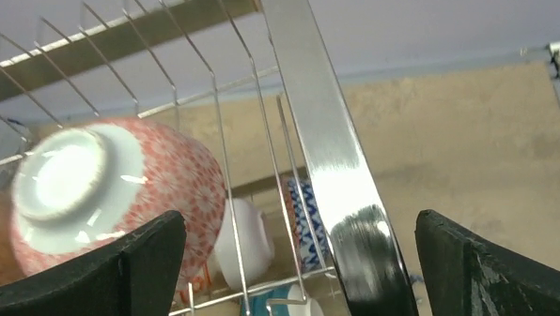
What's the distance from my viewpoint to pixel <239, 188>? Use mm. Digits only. 598
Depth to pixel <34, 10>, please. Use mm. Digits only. 616
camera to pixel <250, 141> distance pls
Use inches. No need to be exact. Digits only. 26
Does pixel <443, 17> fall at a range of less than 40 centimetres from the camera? nope
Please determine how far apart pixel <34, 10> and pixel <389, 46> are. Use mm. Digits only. 528
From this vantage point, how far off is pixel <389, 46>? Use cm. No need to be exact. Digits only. 64
